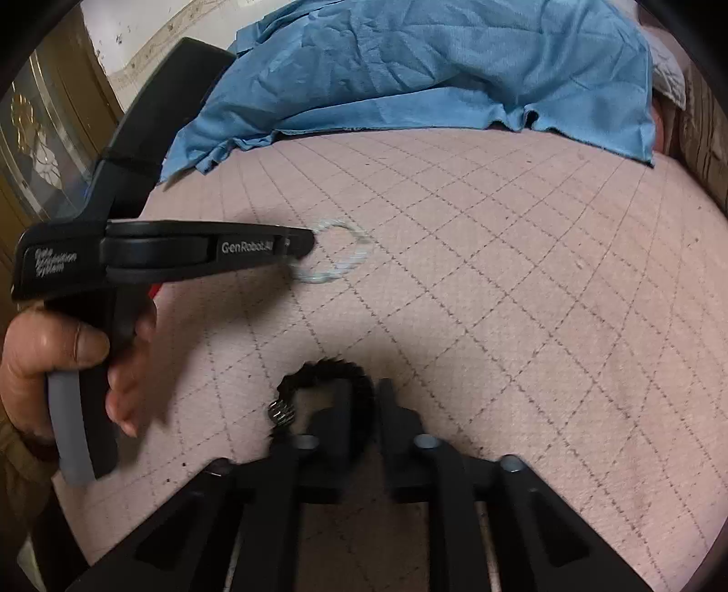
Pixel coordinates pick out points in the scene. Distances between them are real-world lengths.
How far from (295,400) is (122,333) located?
9.0 cm

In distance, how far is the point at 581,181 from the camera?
0.596ft

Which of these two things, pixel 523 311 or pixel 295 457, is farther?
pixel 523 311

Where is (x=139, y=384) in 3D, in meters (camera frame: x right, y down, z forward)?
(-0.109, 0.035, 0.103)

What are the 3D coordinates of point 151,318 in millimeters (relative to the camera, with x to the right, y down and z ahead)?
(-95, 2, 102)

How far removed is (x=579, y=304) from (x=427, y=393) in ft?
0.337

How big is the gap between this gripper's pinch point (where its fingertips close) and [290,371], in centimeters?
4.0

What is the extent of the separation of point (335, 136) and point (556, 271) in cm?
35.4

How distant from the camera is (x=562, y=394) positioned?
0.100 metres

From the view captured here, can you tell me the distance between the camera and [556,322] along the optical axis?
0.397ft

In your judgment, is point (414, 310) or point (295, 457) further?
point (414, 310)

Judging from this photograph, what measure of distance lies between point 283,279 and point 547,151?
311 millimetres

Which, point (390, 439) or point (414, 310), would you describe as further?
point (414, 310)

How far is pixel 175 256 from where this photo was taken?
7.2cm

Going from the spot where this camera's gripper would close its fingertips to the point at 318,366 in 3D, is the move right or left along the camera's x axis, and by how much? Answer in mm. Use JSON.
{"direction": "left", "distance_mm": 21}

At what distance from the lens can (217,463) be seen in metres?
0.065

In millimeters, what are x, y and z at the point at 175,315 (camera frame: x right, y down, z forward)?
(-151, 1, 195)

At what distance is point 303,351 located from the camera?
0.486 ft

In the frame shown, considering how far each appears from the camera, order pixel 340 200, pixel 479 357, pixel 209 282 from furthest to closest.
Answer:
pixel 340 200 → pixel 209 282 → pixel 479 357

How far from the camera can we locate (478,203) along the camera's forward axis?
19.0cm

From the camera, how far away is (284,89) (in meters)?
0.348

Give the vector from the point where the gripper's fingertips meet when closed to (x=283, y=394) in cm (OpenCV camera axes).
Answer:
(-3.9, 0.4, 0.4)

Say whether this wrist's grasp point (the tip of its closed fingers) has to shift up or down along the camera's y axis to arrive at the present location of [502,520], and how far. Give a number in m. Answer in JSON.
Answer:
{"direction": "down", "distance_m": 0.017}

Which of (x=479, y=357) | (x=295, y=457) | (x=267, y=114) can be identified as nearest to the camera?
(x=295, y=457)

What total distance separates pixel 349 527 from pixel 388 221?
0.627 feet

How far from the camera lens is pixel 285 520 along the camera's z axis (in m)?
0.048

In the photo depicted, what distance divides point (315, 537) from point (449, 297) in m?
0.137
